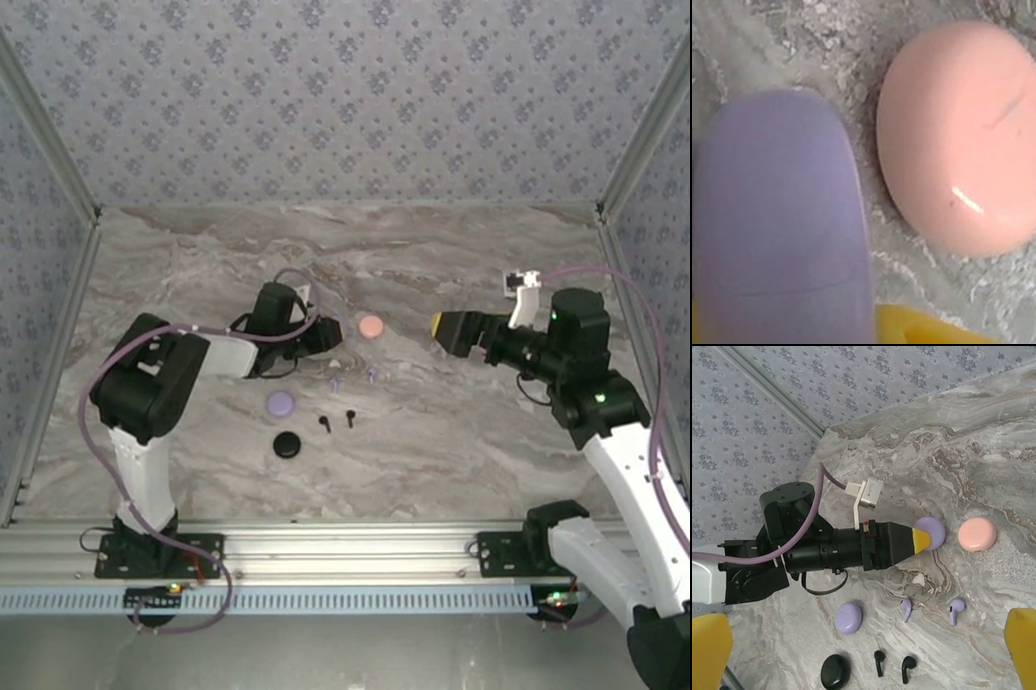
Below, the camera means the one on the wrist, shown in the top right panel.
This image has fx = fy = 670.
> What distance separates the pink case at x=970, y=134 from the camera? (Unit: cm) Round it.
It's about 13 centimeters away.
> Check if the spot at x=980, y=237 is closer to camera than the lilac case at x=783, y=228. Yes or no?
No.
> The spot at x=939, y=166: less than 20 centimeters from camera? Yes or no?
Yes.
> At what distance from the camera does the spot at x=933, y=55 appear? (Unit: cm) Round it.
About 13 centimeters.
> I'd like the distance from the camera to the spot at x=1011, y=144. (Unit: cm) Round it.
Roughly 14 centimeters from the viewpoint.
